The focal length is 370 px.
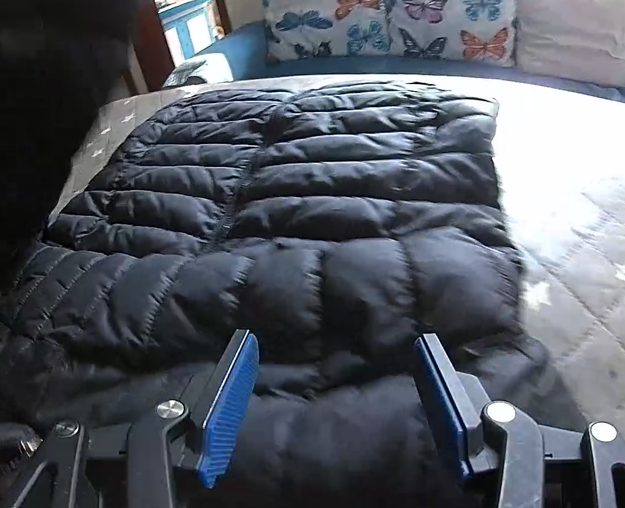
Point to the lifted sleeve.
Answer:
(51,27)

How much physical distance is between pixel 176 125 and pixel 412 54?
4.440 feet

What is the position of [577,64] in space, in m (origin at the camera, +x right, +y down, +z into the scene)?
(1.188, -0.853, 1.174)

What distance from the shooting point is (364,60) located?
56.05 inches

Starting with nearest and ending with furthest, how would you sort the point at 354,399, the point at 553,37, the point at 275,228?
1. the point at 354,399
2. the point at 275,228
3. the point at 553,37

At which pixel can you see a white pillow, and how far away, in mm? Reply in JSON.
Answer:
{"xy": [573, 30], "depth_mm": 1128}

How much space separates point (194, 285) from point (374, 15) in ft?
5.12

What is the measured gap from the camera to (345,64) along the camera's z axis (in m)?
1.40

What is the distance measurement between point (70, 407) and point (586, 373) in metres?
0.29

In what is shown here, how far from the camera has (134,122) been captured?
527 mm

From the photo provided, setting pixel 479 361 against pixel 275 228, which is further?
pixel 275 228

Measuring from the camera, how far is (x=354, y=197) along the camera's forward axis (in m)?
0.27

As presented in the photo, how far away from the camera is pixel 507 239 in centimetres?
22.0

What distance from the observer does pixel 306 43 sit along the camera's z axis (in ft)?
4.88

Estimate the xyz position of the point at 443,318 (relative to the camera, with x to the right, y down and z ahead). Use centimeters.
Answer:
(6.4, 3.2, 17.1)

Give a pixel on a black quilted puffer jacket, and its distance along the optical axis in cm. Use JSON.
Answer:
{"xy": [284, 211], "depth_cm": 27.9}

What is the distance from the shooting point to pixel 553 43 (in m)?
1.20

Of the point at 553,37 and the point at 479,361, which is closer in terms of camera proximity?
the point at 479,361

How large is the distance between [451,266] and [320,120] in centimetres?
23.8

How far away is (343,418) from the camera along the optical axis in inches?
5.70
